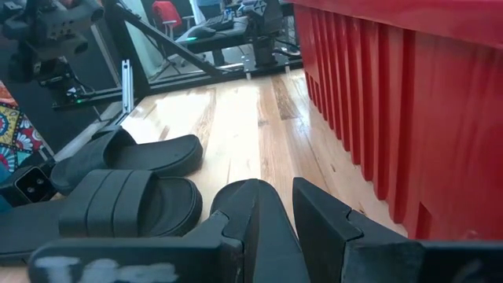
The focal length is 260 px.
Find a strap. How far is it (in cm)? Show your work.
Pixel: (135, 192)
Edge pixels: (117, 199), (141, 206)
Size in pixels = √((141 − 117)² + (206 − 199)²) = 25 px
True size ≈ 2.7 cm
Depth = focal length × true size ÷ size in pixels = 260 × 2.7 ÷ 25 = 28.1 cm
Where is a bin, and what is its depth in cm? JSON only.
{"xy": [402, 56], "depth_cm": 15.2}
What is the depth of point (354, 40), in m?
0.225
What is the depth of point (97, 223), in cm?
24.8
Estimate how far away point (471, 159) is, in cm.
12.1
